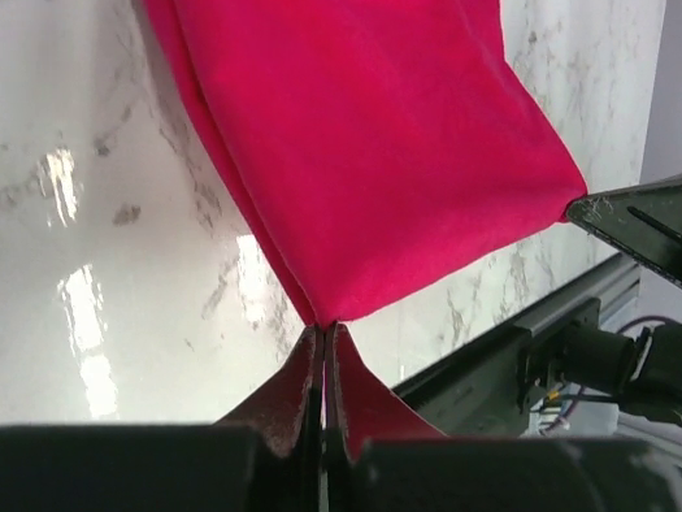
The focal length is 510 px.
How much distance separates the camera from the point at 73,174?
6.76 inches

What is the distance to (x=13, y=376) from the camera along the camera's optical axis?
0.551 feet

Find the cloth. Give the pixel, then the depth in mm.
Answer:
[361, 125], 221 mm

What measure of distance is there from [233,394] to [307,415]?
16.8 cm

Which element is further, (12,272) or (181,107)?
(181,107)

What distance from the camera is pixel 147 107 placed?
0.187 meters

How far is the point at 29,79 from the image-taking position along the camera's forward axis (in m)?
0.158

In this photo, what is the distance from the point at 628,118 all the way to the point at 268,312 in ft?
1.763

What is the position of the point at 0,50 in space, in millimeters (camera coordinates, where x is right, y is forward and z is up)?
(-102, 151, 62)

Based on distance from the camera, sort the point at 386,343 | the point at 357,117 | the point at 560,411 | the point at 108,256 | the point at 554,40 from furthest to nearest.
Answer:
1. the point at 560,411
2. the point at 554,40
3. the point at 386,343
4. the point at 357,117
5. the point at 108,256

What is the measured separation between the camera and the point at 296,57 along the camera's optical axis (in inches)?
8.15

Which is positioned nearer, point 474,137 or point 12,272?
point 12,272

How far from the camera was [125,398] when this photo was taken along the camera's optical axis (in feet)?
0.652

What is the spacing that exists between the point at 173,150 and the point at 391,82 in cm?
10.5

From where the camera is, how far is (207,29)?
18.1 centimetres

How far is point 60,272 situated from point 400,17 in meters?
0.195

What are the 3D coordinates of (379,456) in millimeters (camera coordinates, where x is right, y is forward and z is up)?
(3, 33, -13)

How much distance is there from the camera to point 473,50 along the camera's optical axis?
0.913 ft
